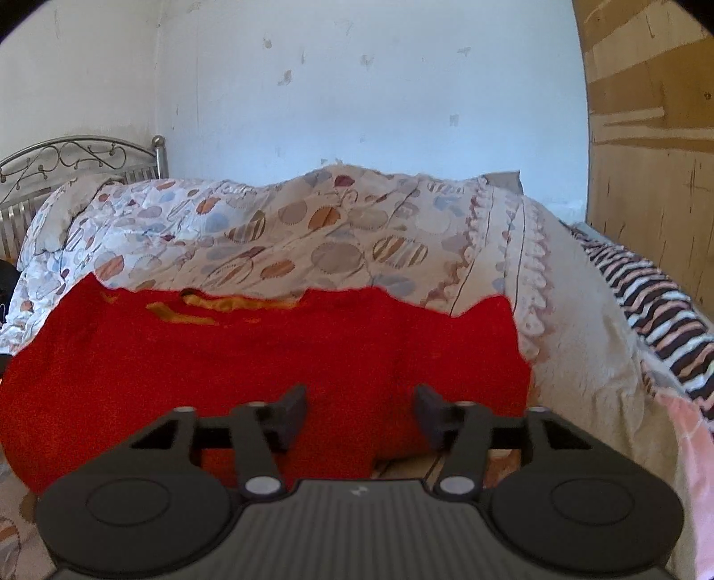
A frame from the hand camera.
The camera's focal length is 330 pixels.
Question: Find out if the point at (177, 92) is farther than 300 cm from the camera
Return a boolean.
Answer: false

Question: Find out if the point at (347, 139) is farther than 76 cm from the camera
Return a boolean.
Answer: true

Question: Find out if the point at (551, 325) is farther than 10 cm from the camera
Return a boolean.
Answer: true

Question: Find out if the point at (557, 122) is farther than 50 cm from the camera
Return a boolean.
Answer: true

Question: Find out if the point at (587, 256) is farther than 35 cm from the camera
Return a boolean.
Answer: true

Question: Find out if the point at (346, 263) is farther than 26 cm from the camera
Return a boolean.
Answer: true

